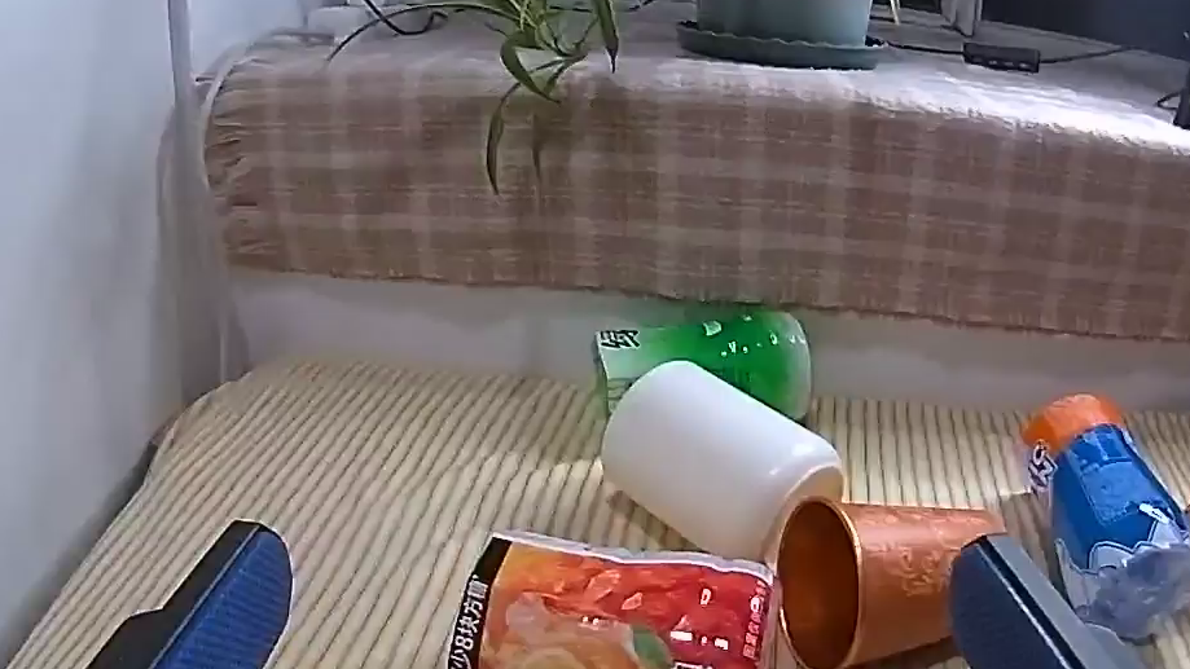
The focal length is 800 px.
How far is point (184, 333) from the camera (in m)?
0.504
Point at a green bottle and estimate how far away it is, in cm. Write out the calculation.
Position in the image: (763, 352)
Endpoints: (597, 365), (809, 365)
Apparent span = 809 - 597 = 212 px
True span ≈ 11.9 cm
Depth = focal length × true span / apparent span = 800 × 11.9 / 212 = 44.9 cm
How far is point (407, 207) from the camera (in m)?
0.478
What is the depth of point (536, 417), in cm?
47.6
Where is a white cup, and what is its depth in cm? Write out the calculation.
Position in the image: (698, 452)
Endpoints: (681, 533), (758, 401)
Apparent span = √((758 - 681)² + (533 - 401)²) = 153 px
True span ≈ 6.9 cm
Depth = focal length × true span / apparent span = 800 × 6.9 / 153 = 36.1 cm
